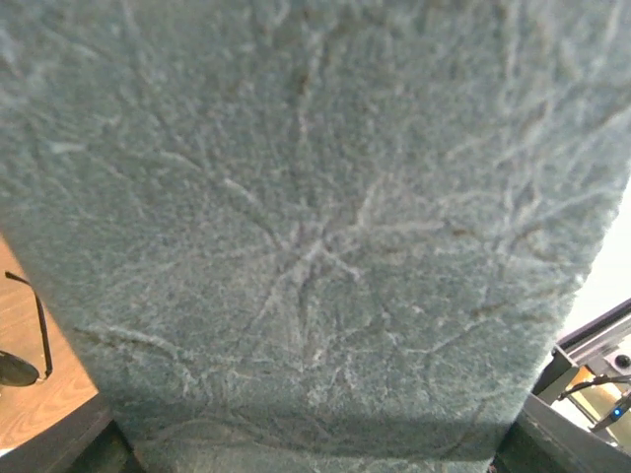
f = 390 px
I want to know how far the spot at 375,345 is from the camera. No need to be exact. Don't use digits.

five centimetres

I want to know how far the spot at 378,427 is from the camera. No need to be exact. Don't use digits.

six centimetres

I want to know how far the spot at 247,420 is from the camera. No need to be exact. Don't use digits.

six centimetres

I want to know how far the spot at 19,111 is from the camera. No need to be exact. Don't use digits.

four centimetres

I want to know how far the spot at 192,438 is from the camera. No need to be exact. Don't use digits.

six centimetres

I want to know how far the spot at 621,281 is from the camera. No need to be exact. Don't use digits.

seventy-six centimetres

